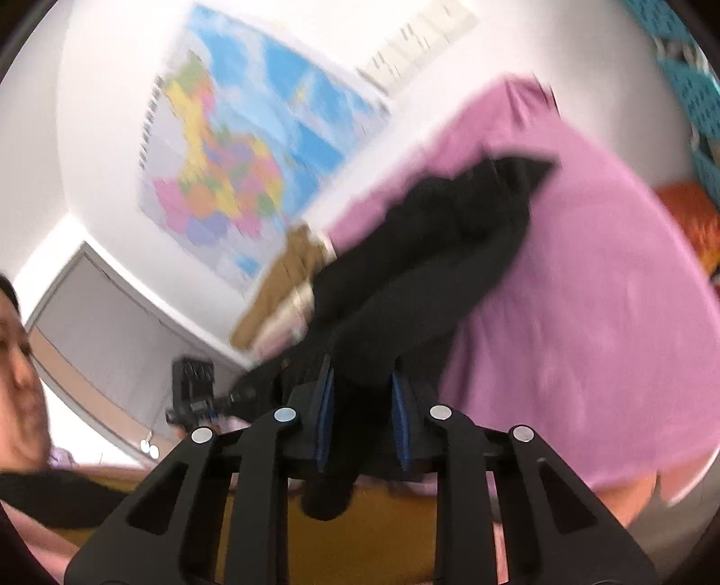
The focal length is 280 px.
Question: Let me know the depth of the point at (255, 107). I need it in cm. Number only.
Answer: 50.4

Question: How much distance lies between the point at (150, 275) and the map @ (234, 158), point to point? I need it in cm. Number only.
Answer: 112.6

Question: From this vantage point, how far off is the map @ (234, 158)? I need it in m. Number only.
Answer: 0.621

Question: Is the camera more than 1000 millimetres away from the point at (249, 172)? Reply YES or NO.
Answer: NO

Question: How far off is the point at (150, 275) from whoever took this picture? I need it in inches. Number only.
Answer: 50.2

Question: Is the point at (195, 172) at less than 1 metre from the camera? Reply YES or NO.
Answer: YES

